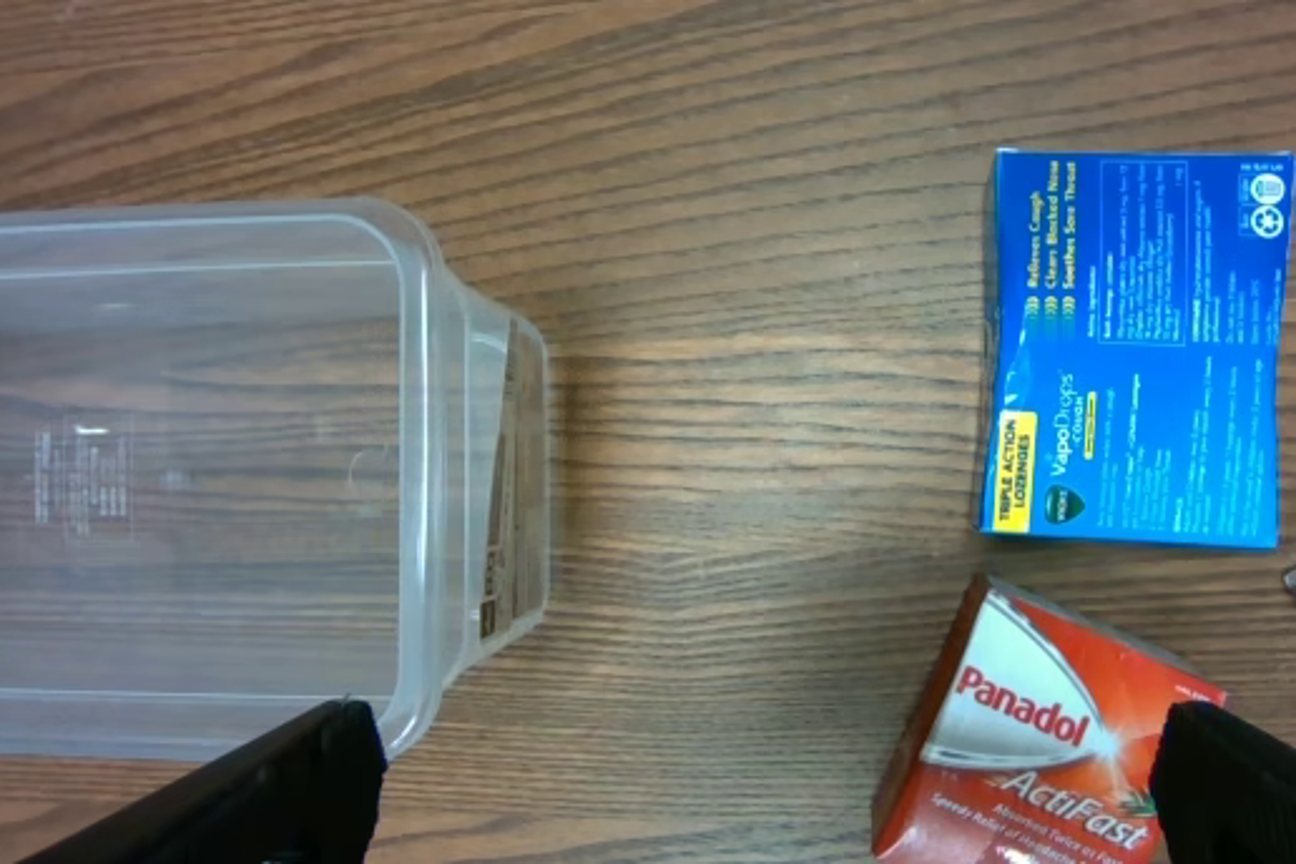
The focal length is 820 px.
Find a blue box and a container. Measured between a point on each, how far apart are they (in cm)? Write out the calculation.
Blue box: pixel (1141, 237), depth ~ 23.0 cm
Container: pixel (257, 526), depth ~ 30.2 cm
Gap in the image plane ~ 30.8 cm
Depth gap = 30.2 - 23.0 = 7.2 cm
Total distance = sqrt(gap in the image plane**2 + depth gap**2) = sqrt(30.8**2 + 7.2**2) = 31.6 cm
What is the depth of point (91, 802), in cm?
30.9
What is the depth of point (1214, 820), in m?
0.082
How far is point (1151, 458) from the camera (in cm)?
22.7
